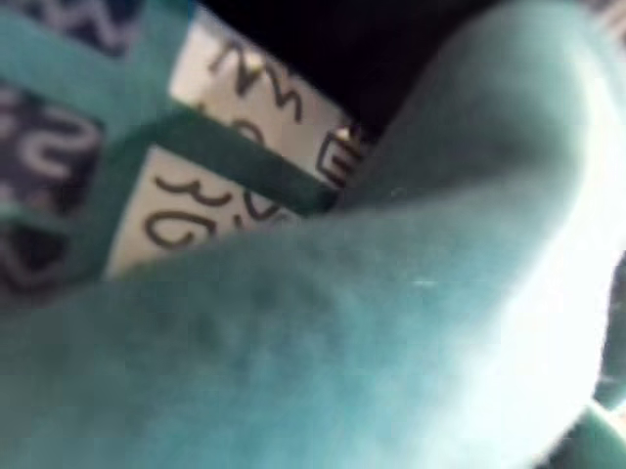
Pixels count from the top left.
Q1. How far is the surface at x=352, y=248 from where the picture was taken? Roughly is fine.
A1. 4 cm.

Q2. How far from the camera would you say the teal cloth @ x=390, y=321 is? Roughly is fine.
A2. 3 cm.

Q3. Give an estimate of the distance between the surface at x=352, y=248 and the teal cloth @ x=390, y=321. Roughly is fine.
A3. 1 cm.

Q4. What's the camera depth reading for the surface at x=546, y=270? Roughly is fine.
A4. 4 cm.

